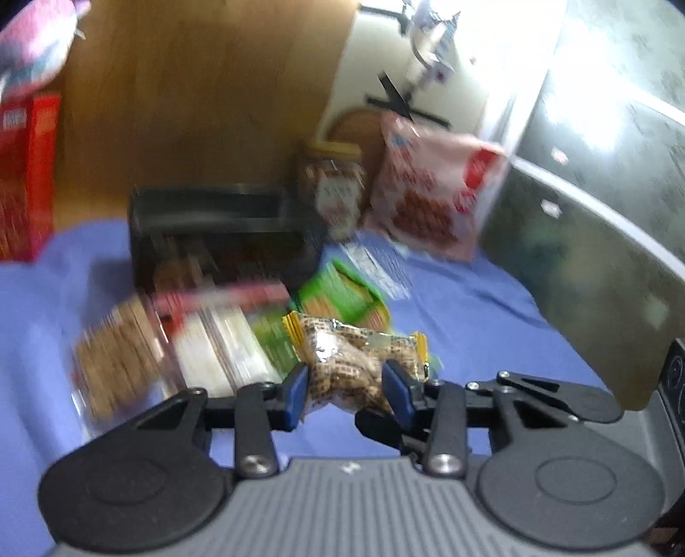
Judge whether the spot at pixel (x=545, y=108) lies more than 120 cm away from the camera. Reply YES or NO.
NO
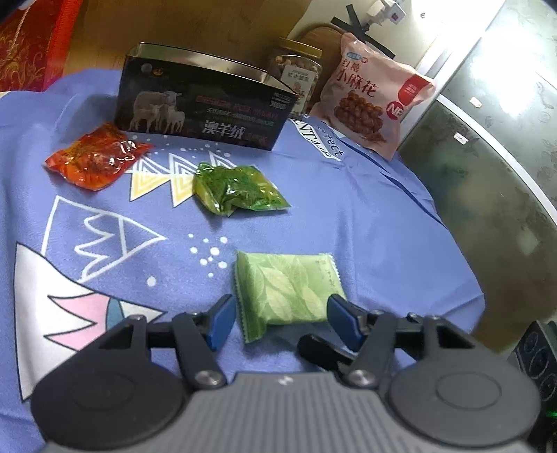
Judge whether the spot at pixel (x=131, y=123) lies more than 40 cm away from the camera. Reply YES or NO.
NO
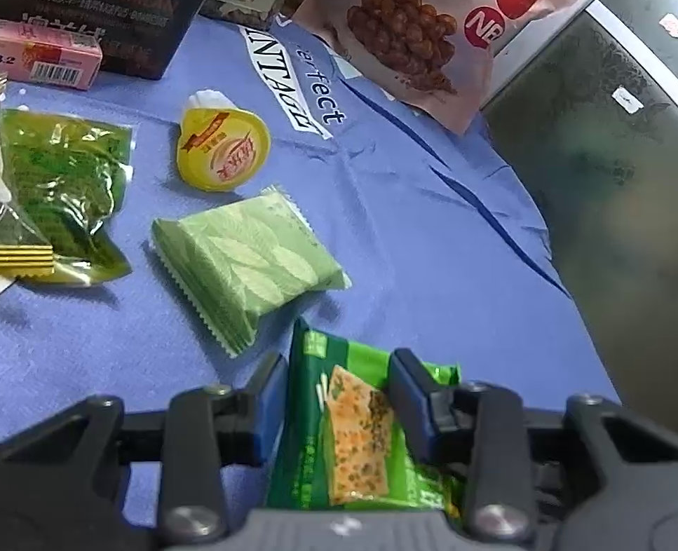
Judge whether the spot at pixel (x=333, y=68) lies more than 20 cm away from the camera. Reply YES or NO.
YES
